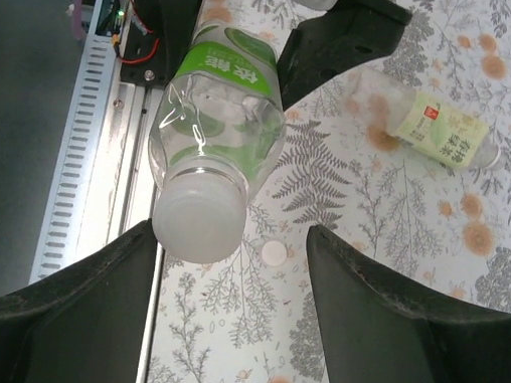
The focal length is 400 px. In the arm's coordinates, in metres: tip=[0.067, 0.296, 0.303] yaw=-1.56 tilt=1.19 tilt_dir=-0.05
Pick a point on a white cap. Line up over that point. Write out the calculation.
White cap: at (199, 210)
Where the gripper would land: (231, 232)
Offset right in the picture ≈ -0.013 m
Offset up in the picture ≈ 0.004 m
Picture right, in the arm's axes = (cos(yaw), sin(yaw)) = (cos(-1.56), sin(-1.56)) = (0.011, -1.000)
Picture up, in the arm's axes = (-sin(yaw), cos(yaw)) = (1.000, 0.011)
Move = offset right * picture right + offset up * picture up = -0.013 * (0.011, -1.000) + 0.004 * (1.000, 0.011) = (0.004, 0.013) m
Goal = tip + move = (0.067, 0.296) + (0.004, 0.013) = (0.071, 0.309) m
Distance to move = sqrt(0.004^2 + 0.013^2) = 0.014 m
Lined up already (within 0.02 m)? 0.014 < 0.02, so yes
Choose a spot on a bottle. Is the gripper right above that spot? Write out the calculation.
Bottle: at (217, 133)
Where the gripper would land: (231, 232)
Offset right in the picture ≈ -0.007 m
Offset up in the picture ≈ 0.040 m
Picture right, in the arm's axes = (cos(yaw), sin(yaw)) = (cos(-1.56), sin(-1.56)) = (0.011, -1.000)
Picture up, in the arm's axes = (-sin(yaw), cos(yaw)) = (1.000, 0.011)
Move = offset right * picture right + offset up * picture up = -0.007 * (0.011, -1.000) + 0.040 * (1.000, 0.011) = (0.040, 0.007) m
Goal = tip + move = (0.067, 0.296) + (0.040, 0.007) = (0.107, 0.303) m
Distance to move = sqrt(0.040^2 + 0.007^2) = 0.041 m
Lined up (within 0.02 m)? 0.041 >= 0.02, so no
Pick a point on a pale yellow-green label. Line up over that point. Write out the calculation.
Pale yellow-green label: at (439, 130)
Where the gripper would land: (231, 232)
Offset right in the picture ≈ 0.281 m
Offset up in the picture ≈ 0.175 m
Picture right, in the arm's axes = (cos(yaw), sin(yaw)) = (cos(-1.56), sin(-1.56)) = (0.011, -1.000)
Picture up, in the arm's axes = (-sin(yaw), cos(yaw)) = (1.000, 0.011)
Move = offset right * picture right + offset up * picture up = 0.281 * (0.011, -1.000) + 0.175 * (1.000, 0.011) = (0.178, -0.279) m
Goal = tip + move = (0.067, 0.296) + (0.178, -0.279) = (0.245, 0.017) m
Distance to move = sqrt(0.178^2 + (-0.279)^2) = 0.331 m
Lined up already (within 0.02 m)? 0.331 >= 0.02, so no
